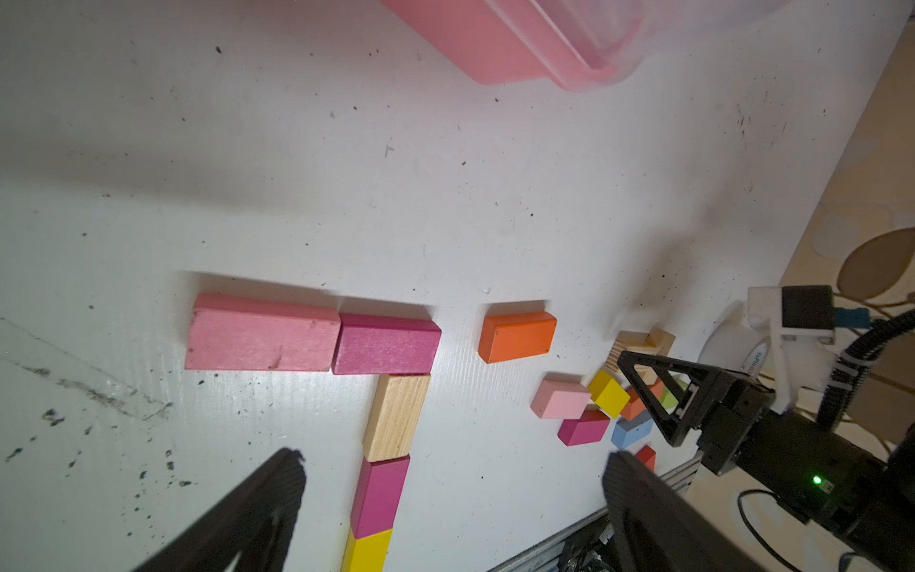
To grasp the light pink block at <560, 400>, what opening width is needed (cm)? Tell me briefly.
Roughly 3.4 cm.
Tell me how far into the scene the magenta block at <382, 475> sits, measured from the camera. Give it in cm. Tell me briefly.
Around 21.5 cm.
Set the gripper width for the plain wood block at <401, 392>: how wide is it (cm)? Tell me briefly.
It measures about 3.3 cm.
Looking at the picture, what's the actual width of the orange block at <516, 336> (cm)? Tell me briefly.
roughly 3.3 cm
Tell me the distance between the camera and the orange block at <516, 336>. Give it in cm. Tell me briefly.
I'd say 23.2 cm.
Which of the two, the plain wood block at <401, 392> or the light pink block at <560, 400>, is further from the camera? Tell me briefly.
The light pink block sits farther back.
